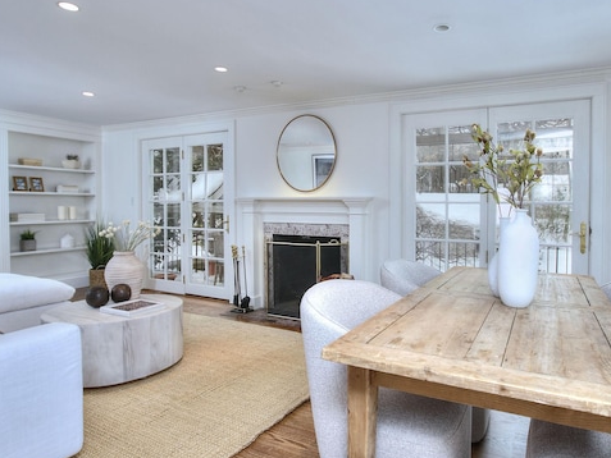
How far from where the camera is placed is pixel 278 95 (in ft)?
14.2

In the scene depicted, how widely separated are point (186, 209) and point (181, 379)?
3.11 meters

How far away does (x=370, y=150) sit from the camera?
172 inches

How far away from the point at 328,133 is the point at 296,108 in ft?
1.54

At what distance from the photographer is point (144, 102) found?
4671 mm

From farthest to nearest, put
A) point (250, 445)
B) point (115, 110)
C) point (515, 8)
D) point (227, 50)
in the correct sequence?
point (115, 110)
point (227, 50)
point (515, 8)
point (250, 445)

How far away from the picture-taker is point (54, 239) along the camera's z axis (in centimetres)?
598

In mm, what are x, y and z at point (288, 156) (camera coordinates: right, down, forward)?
(-179, -776, 4752)

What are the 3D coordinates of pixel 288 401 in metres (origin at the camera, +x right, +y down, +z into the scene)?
(-0.10, 0.99, 2.54)

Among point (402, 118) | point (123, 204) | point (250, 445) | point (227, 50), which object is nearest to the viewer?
point (250, 445)

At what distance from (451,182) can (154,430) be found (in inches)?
125

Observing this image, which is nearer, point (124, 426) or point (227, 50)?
point (124, 426)

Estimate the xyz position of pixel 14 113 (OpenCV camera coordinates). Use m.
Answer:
(-3.33, -1.33, 5.07)

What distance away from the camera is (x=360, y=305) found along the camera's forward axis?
1694mm

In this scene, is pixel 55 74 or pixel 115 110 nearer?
pixel 55 74

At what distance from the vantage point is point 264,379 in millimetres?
2850

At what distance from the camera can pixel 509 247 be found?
159 cm

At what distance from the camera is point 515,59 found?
3289 mm

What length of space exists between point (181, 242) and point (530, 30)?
14.5 feet

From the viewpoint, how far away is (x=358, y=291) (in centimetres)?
173

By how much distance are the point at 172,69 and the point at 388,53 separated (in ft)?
5.54

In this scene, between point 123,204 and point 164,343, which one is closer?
point 164,343

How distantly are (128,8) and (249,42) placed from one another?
0.79 metres
